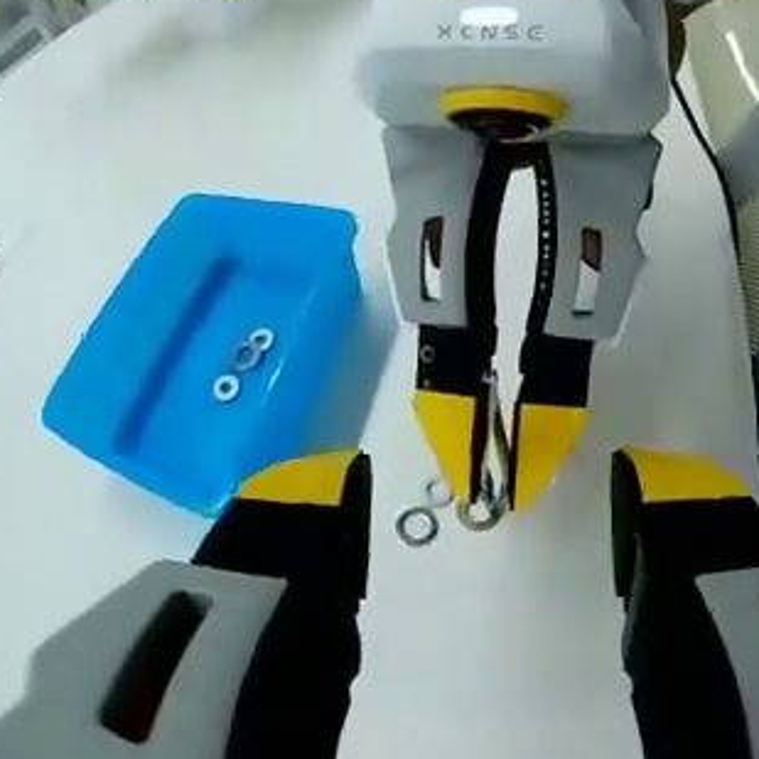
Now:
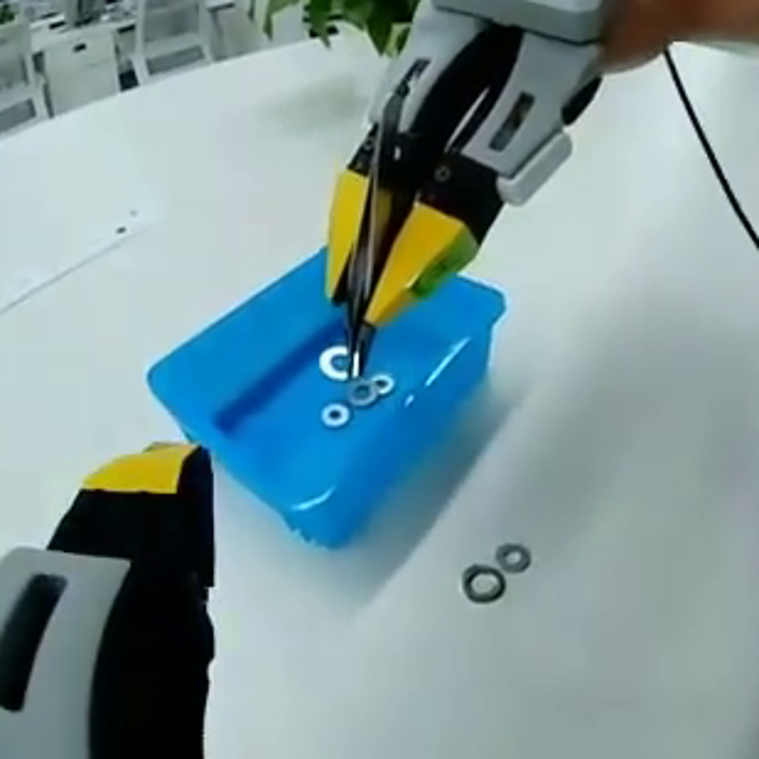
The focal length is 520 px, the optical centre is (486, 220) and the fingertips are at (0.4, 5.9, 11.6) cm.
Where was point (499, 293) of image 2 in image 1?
[348, 212]
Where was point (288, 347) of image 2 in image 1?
[166, 329]
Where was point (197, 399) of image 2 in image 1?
[95, 421]
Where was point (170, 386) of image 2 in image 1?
[66, 417]
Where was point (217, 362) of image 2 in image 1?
[104, 372]
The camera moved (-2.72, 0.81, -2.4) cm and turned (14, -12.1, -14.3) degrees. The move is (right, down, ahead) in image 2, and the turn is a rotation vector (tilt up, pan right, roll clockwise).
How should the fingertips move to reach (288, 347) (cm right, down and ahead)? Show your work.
Match in image 1: (166, 329)
Lens distortion: too large to triangulate
Depth by eye ≈ 29.6 cm
Right of the camera ≈ -12.2 cm
Down from the camera ≈ 7.8 cm
From the fingertips = (right, down, depth) − fingertips = (-12.2, 7.8, 29.6) − (0.4, 5.9, 11.6) = (-12.6, 1.9, 18.0) cm
Between the fingers? no
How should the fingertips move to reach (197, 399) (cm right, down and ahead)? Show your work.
Match in image 1: (95, 421)
Lens distortion: too large to triangulate
Depth by eye ≈ 23.6 cm
Right of the camera ≈ -15.5 cm
Down from the camera ≈ 9.6 cm
From the fingertips = (right, down, depth) − fingertips = (-15.5, 9.6, 23.6) − (0.4, 5.9, 11.6) = (-15.9, 3.7, 12.0) cm
Between the fingers? no
